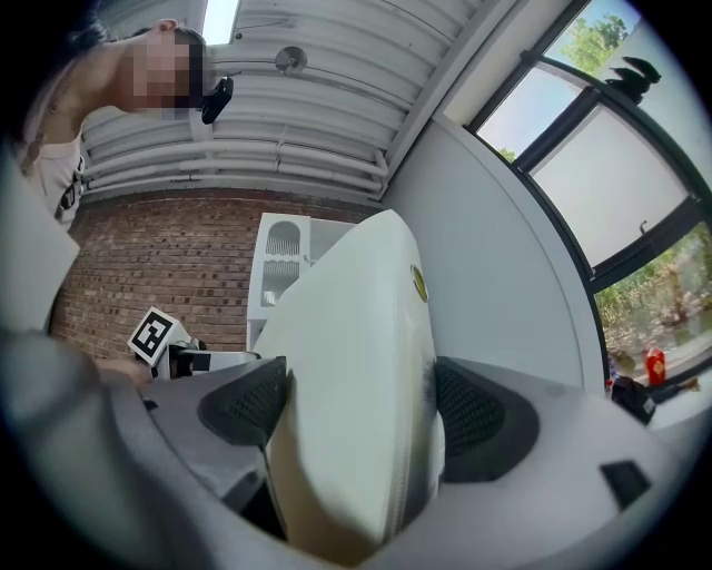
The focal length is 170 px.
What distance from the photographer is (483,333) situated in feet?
2.615

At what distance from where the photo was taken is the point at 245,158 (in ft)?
3.608

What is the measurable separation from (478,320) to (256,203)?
1.919m

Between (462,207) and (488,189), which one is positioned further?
(462,207)

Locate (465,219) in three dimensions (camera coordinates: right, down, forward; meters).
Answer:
(0.683, -0.396, 0.917)

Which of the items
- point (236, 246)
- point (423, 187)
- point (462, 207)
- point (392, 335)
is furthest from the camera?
point (423, 187)

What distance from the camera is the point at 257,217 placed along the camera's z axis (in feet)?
4.089

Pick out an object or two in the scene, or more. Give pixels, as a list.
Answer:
- brick wall (156,256)

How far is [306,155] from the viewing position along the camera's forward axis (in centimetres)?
115.9

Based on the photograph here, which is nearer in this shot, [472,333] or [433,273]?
[472,333]

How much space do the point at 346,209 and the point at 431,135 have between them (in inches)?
41.87

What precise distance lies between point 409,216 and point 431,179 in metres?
0.370

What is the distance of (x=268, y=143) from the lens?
105.0cm

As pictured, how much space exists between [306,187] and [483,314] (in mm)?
1777

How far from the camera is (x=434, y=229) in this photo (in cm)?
117.2

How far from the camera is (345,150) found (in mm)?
1465

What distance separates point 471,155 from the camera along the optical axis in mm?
806

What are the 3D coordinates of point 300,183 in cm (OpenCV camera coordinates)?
(-52.3, -92.7, 139.1)
